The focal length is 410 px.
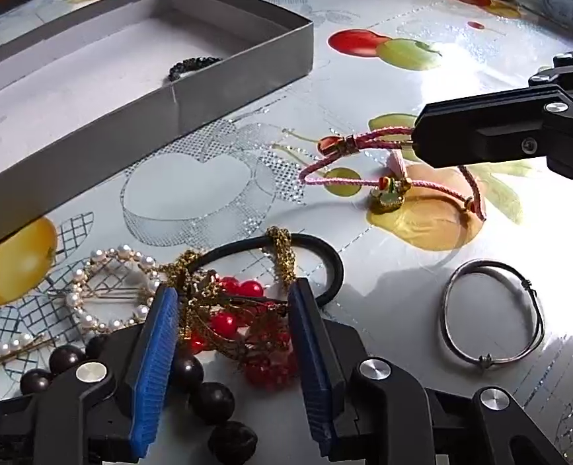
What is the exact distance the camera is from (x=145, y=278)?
15.9 centimetres

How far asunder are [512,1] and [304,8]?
0.880ft

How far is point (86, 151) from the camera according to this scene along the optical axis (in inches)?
6.91

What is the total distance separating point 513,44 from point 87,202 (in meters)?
0.360

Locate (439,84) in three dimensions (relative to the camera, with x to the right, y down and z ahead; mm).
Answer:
(106, -97, 250)

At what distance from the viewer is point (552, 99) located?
0.329ft

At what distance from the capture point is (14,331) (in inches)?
5.53

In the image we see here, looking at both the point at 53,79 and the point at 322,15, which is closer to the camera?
the point at 53,79

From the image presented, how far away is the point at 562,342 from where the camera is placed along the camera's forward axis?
13.4 cm

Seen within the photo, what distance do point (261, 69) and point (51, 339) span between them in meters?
0.179

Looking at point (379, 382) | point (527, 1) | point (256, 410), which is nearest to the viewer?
point (379, 382)

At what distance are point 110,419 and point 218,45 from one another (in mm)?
281

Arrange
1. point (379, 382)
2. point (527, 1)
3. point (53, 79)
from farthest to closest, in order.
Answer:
1. point (527, 1)
2. point (53, 79)
3. point (379, 382)

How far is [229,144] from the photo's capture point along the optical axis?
0.697 feet

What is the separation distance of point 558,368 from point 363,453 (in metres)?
0.108

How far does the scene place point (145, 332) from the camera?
93 millimetres

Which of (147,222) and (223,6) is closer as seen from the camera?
(147,222)

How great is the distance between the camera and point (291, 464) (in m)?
0.115

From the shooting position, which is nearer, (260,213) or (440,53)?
(260,213)

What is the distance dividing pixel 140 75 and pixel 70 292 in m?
0.179

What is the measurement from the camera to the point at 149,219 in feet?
0.590

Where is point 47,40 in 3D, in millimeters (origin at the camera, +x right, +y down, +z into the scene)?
(-200, -162, 274)

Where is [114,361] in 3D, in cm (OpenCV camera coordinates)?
(-3.7, 3.0, 8.2)
